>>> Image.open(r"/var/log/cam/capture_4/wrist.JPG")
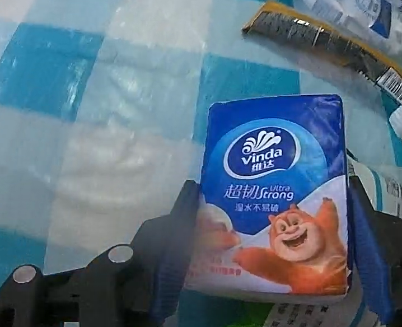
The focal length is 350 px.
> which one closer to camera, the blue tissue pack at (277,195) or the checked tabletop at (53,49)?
Closer: the blue tissue pack
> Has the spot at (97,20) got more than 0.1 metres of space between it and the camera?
Yes.
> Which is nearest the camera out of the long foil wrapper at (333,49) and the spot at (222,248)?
The spot at (222,248) sits closer.
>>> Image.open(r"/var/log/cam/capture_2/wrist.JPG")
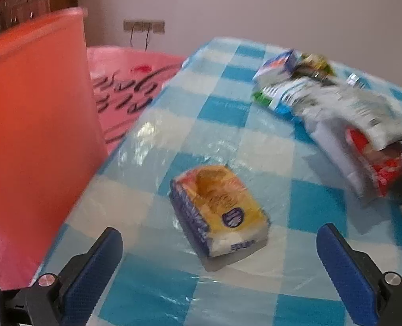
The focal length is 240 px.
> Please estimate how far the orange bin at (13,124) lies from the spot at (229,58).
I get 0.364 metres.
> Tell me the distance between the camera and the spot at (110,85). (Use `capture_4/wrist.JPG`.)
0.165 metres or so.
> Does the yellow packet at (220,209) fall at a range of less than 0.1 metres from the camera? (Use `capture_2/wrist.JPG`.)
No.
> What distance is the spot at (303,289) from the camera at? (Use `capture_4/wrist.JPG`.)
The camera is 0.091 metres from the spot at (303,289).
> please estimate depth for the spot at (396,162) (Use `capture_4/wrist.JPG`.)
It's about 0.172 metres away.
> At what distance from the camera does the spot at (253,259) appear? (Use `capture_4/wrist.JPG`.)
It's 0.100 metres away.
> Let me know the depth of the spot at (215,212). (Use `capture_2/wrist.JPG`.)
Around 0.178 metres.
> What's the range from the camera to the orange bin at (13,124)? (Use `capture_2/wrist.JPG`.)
Estimated at 0.124 metres.
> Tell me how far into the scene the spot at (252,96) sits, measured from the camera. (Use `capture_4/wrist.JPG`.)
It's roughly 0.176 metres from the lens.
